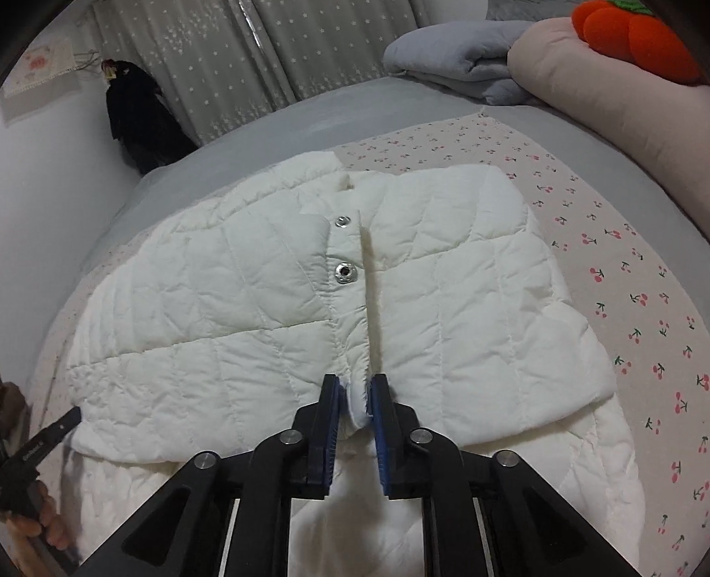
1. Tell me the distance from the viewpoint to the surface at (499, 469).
5.6 cm
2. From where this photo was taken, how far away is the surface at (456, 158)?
30.6 cm
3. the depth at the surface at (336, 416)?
9.0 cm
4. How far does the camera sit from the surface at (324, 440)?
7.3 cm
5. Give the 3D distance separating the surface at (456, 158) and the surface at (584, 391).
30.0 cm
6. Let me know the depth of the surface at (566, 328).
10.6 cm
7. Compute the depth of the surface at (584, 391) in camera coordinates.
8.8 cm
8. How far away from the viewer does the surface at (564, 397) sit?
9.0 cm
